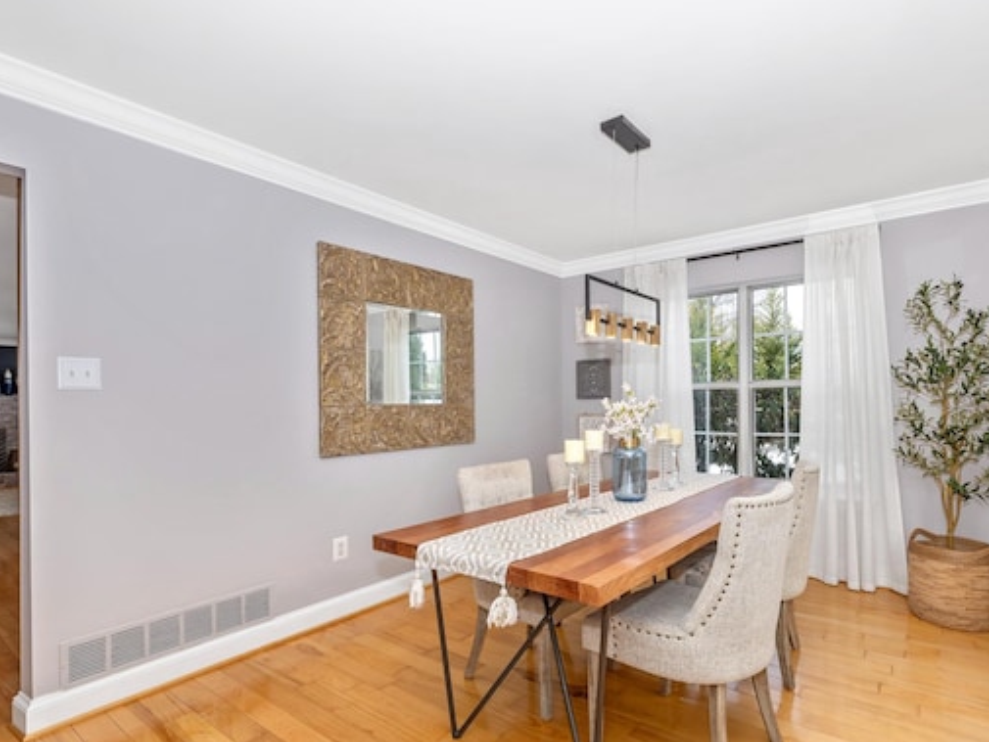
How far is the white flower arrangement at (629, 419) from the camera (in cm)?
242.4
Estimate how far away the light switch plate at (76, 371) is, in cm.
213.1
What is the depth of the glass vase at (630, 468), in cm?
251.8
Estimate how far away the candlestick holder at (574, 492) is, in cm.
239.6
